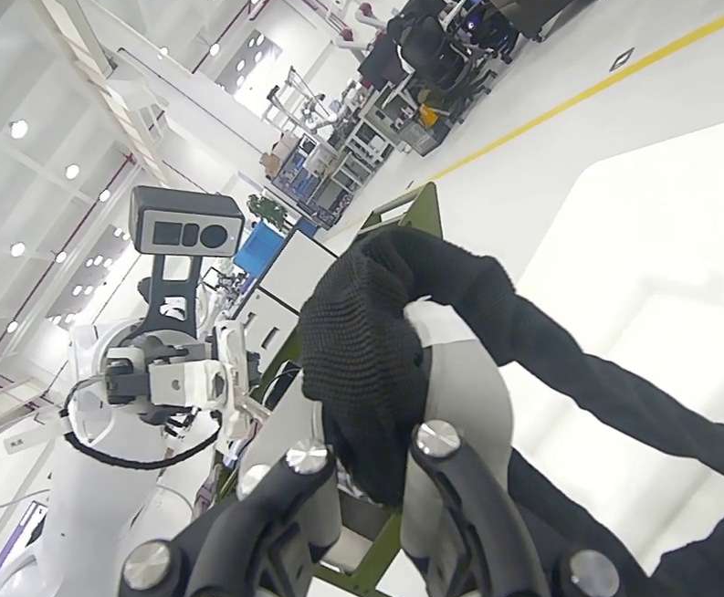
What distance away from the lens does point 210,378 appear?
0.648ft

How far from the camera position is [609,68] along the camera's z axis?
2.57m

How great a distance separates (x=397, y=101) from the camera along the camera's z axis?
4.52 metres

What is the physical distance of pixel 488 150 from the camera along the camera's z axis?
3.37 m

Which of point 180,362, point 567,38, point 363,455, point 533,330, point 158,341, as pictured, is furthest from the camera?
point 567,38

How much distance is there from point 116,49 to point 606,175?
17.461 ft

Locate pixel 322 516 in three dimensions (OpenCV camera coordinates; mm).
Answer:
(-8, 45, 86)

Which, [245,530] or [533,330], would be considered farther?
[533,330]

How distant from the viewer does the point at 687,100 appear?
1.79m

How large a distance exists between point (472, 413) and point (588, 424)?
1.257 ft

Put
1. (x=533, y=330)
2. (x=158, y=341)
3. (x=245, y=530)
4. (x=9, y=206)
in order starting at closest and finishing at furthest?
(x=245, y=530), (x=533, y=330), (x=158, y=341), (x=9, y=206)

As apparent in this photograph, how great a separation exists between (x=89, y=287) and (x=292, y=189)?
348.3cm

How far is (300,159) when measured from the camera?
17.676 ft

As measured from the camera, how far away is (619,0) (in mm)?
3113

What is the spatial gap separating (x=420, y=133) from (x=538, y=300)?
4351mm

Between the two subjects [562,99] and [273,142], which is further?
[273,142]

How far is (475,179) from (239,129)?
2.92m

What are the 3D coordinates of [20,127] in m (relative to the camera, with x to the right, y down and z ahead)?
(-3.480, -1.766, 4.355)

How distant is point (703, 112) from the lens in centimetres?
165.8

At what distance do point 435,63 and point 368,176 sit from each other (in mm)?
1715

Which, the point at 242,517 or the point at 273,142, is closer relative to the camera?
the point at 242,517

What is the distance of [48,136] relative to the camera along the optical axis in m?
4.87

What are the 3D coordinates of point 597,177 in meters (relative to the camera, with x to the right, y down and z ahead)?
(0.360, -0.181, 0.681)
